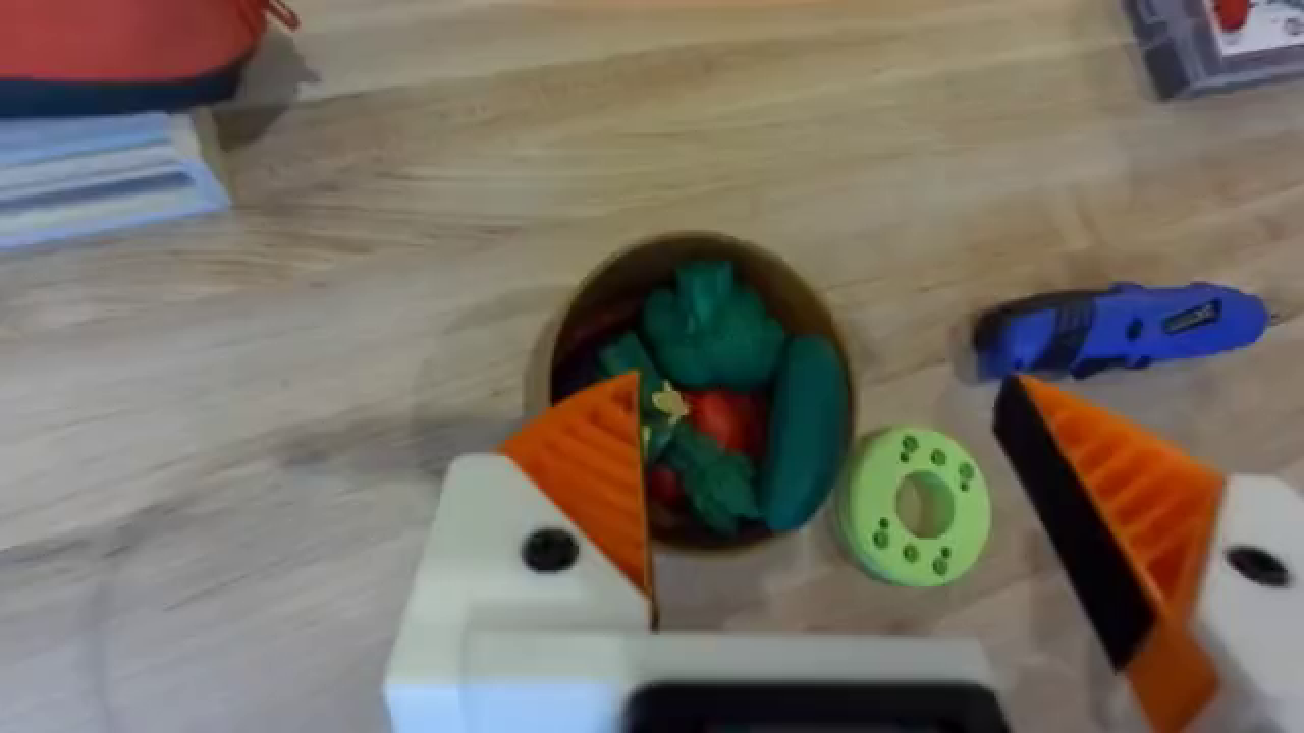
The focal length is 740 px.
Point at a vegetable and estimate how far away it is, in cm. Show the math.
Pixel: (809, 430)
Edge pixels: (769, 429), (848, 440)
Span in pixels = √((848 - 769)² + (440 - 429)²) = 80 px
Actual span ≈ 3.4 cm
Distance from the camera = focal length × actual span / span in pixels = 740 × 3.4 / 80 = 31.4 cm
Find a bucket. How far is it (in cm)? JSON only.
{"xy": [703, 306], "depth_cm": 31.9}
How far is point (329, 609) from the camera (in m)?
0.346
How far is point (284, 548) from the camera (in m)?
0.346
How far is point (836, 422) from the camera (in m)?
0.315
